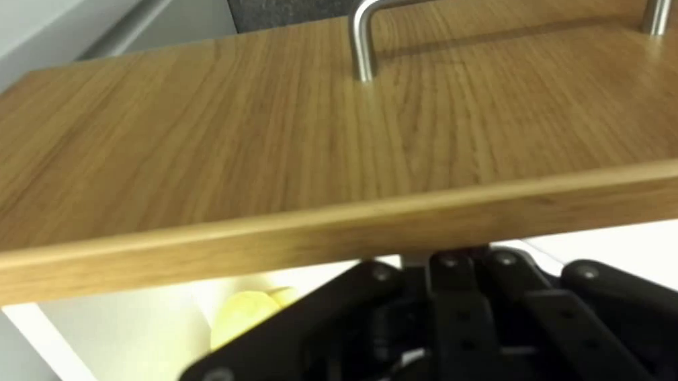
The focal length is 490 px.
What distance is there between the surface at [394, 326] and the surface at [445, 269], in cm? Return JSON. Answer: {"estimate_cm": 1.9}
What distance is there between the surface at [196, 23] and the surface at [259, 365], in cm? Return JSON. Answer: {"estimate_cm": 69.3}
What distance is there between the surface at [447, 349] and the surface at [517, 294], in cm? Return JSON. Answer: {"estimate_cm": 2.9}
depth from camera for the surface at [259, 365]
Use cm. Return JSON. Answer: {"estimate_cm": 9.2}
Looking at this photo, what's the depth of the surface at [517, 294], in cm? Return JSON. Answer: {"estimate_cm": 10.8}
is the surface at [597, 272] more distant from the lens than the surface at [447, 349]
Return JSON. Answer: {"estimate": true}
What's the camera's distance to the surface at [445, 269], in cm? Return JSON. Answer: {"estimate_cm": 12.2}
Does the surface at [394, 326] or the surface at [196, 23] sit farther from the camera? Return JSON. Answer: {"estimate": "surface at [196, 23]"}
